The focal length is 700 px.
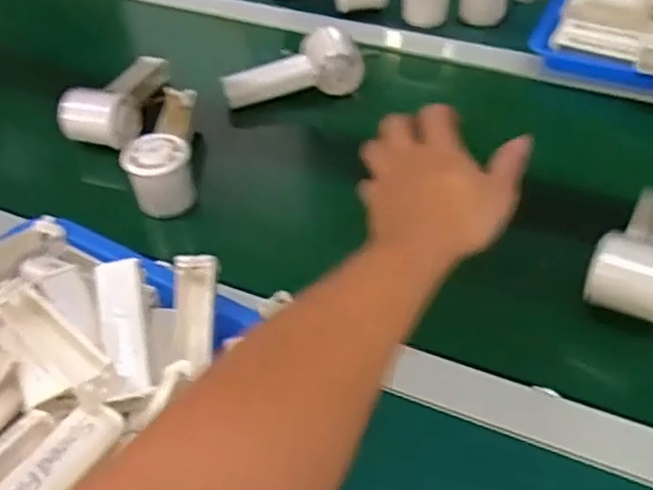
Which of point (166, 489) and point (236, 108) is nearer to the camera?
point (166, 489)

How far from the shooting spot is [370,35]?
2.954ft

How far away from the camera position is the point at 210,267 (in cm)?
50.9

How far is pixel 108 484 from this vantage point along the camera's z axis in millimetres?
237

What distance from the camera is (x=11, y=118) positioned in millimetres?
1398

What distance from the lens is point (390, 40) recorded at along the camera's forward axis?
35.39 inches

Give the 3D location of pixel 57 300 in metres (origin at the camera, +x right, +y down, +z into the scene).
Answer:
(-0.187, 0.039, 0.484)

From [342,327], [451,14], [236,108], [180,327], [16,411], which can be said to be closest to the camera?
[342,327]

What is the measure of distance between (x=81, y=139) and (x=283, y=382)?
485mm

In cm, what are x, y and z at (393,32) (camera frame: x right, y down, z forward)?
(8.7, -27.4, 89.6)

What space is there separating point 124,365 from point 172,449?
222mm

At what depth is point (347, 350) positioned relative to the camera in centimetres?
33.7

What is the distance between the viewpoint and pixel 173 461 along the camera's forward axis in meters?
0.247

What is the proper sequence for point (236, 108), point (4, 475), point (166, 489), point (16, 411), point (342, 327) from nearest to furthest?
point (166, 489)
point (342, 327)
point (4, 475)
point (16, 411)
point (236, 108)

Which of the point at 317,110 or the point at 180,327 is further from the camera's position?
the point at 317,110

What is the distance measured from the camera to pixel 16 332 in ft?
1.522

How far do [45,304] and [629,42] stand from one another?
2.105ft

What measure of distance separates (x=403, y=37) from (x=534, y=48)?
0.590 feet

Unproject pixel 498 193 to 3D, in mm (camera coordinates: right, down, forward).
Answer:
(112, -33, 452)

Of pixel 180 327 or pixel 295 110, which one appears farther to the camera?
pixel 295 110

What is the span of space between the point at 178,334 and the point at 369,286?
19.0cm

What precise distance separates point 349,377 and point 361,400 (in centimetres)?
1.6

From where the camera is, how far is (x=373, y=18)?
0.918 metres
